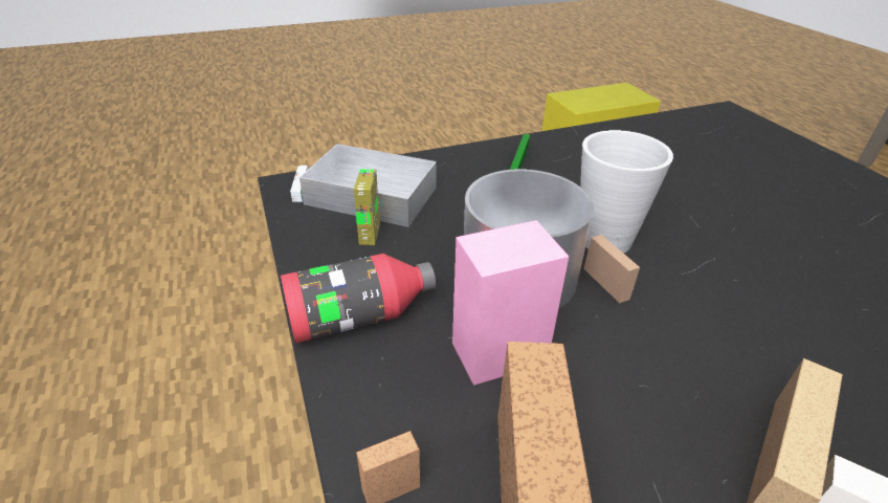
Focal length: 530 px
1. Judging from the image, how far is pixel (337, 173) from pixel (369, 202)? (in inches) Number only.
7.8
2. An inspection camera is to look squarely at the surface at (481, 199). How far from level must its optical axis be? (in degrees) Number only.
0
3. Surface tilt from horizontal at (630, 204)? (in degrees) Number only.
82
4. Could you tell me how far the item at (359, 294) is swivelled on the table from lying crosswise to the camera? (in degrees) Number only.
21
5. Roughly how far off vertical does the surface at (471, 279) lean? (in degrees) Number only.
0
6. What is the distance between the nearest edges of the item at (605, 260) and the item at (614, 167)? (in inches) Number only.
0.8
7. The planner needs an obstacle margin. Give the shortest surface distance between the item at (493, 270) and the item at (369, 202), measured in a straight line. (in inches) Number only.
7.3
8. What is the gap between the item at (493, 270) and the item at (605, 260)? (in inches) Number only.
4.5
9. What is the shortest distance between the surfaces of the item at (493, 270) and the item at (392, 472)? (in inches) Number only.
3.9
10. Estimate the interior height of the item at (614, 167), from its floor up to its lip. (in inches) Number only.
4.8
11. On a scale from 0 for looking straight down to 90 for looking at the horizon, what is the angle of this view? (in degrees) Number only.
52
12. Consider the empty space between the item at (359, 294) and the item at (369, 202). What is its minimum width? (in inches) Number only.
3.3
